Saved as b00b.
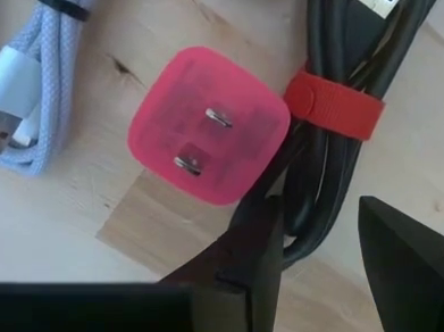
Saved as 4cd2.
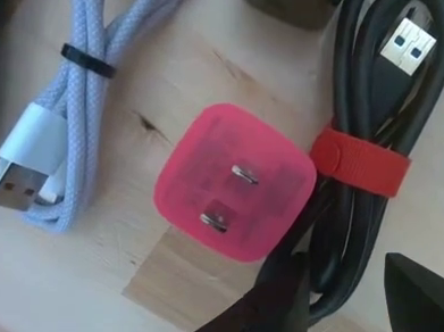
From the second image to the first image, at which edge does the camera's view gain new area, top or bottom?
Bottom
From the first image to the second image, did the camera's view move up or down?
Up
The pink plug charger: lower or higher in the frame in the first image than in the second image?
Higher
